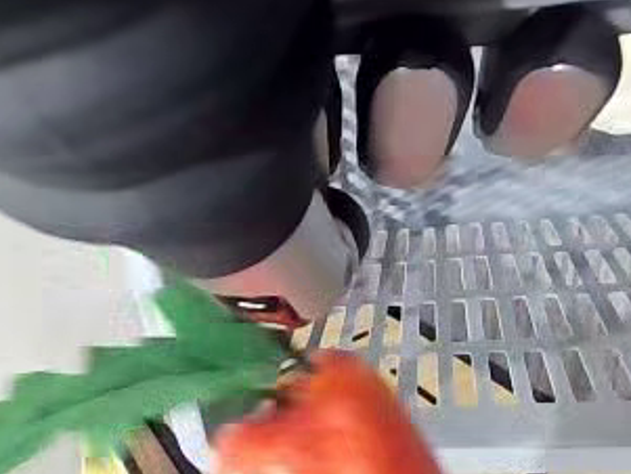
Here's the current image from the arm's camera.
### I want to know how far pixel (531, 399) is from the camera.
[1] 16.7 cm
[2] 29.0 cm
[2]

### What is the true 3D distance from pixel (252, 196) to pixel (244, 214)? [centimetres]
0.4 cm

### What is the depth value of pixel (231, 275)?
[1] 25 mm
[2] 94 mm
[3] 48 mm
[2]

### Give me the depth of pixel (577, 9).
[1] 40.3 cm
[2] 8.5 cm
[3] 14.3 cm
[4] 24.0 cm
[2]

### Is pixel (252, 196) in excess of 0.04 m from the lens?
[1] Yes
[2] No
[1]

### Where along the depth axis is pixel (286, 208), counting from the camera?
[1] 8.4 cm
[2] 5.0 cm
[1]

